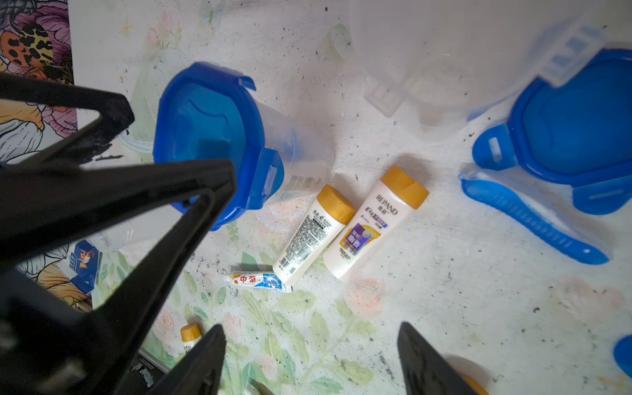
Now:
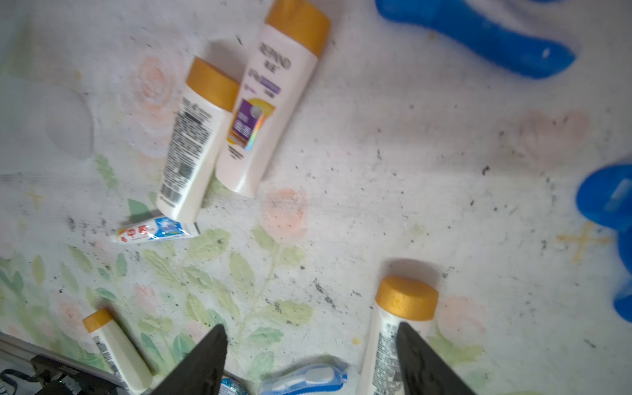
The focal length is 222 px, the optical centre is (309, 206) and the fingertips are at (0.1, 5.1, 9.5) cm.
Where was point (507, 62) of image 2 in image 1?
[557, 246]
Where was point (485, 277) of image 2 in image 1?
[531, 392]
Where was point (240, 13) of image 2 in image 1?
[360, 163]
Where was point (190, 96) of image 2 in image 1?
[319, 209]
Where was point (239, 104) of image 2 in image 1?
[353, 224]
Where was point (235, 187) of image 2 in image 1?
[338, 275]
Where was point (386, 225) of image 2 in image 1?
[448, 327]
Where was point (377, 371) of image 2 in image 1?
out of view
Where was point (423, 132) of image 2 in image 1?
[487, 270]
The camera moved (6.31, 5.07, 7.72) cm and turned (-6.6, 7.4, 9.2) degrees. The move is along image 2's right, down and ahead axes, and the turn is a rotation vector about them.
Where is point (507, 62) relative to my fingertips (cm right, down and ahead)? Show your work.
In image 1: (557, 246)
Lens distortion: small, but non-square pixels can throw off triangulation
Estimated depth ≈ 11.9 cm
Right of the camera ≈ 10.6 cm
Down from the camera ≈ -7.2 cm
Offset = (right, down, depth) - fingertips = (10.6, -7.2, 11.9) - (0.1, 5.1, 9.5) = (10.5, -12.3, 2.4) cm
Would closing now pinch that exact spot? no
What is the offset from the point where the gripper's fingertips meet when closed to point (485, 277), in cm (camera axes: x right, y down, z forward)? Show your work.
In image 1: (531, 392)
Lens distortion: small, but non-square pixels can throw off triangulation
Estimated depth ≈ 16.1 cm
Right of the camera ≈ 12.8 cm
Down from the camera ≈ 4.8 cm
Offset = (right, down, depth) - fingertips = (12.8, 4.8, 16.1) - (0.1, 5.1, 9.5) = (12.7, -0.3, 6.6) cm
Would closing now pinch that exact spot? no
